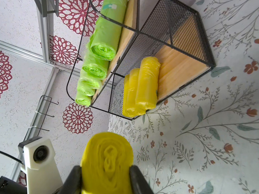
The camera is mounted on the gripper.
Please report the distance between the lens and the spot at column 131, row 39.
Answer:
About 22.6 cm
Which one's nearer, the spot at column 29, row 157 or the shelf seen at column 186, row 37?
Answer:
The spot at column 29, row 157
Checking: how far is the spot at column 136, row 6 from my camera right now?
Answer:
About 25.5 cm
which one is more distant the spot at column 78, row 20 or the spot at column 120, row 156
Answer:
The spot at column 78, row 20
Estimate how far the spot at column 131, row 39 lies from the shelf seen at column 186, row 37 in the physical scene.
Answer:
About 18.6 cm
